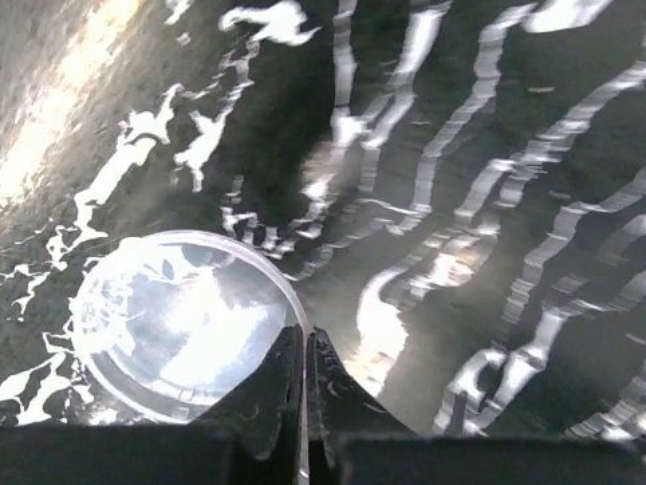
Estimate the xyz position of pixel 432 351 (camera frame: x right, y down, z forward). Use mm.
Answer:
(40, 40, 191)

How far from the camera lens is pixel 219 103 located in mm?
148

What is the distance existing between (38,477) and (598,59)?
0.18m

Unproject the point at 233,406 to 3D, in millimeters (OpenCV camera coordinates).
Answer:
(-15, 28, 86)

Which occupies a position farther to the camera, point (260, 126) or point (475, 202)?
point (475, 202)

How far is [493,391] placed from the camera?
0.20m

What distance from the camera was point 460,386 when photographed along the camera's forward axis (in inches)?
7.87

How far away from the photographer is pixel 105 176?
0.491 ft

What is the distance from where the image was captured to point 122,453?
0.03 metres

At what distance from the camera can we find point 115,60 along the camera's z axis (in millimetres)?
139

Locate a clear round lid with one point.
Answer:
(181,328)

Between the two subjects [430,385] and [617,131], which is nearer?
[617,131]

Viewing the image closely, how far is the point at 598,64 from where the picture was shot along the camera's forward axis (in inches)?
6.36

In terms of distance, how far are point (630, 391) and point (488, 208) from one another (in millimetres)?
112

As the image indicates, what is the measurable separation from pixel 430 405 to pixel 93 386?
0.12 meters

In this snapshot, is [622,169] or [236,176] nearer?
[236,176]

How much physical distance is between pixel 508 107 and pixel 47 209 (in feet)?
0.46

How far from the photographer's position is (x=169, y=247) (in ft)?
0.53
